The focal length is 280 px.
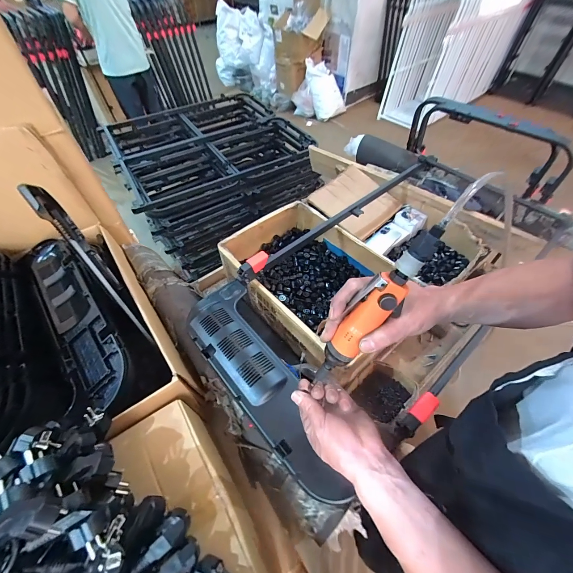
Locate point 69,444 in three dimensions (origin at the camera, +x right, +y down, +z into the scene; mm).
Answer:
(-284, 207, 368)

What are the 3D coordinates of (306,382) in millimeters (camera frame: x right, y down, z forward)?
(31, 147, 429)

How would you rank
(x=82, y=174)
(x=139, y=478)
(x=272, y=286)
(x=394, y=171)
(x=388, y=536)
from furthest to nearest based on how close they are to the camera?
(x=394, y=171), (x=272, y=286), (x=82, y=174), (x=139, y=478), (x=388, y=536)

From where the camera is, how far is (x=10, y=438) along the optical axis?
1.460 feet

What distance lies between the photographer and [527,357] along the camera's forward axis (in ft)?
2.309

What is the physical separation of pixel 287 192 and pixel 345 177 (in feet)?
2.284

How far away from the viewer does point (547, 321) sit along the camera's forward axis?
1.321 ft

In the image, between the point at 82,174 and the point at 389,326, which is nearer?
the point at 389,326

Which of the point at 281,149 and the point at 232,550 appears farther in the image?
the point at 281,149

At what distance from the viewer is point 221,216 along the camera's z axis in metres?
1.560

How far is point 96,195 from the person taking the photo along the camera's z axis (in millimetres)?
743

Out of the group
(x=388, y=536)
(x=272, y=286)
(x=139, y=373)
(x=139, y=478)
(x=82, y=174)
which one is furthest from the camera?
(x=272, y=286)

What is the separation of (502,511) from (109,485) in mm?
489

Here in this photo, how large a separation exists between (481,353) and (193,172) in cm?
181.9

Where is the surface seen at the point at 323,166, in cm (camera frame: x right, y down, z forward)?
(16.9, -54.1, 127.2)

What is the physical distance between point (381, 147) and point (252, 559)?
1292 mm

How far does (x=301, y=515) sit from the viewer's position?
1.532 ft

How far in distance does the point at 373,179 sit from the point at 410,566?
3.556 feet

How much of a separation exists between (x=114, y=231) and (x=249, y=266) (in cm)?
43.6

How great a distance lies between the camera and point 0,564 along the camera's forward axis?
0.943ft

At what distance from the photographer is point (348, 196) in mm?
1064

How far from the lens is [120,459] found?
457mm

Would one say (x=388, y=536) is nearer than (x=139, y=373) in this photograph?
Yes
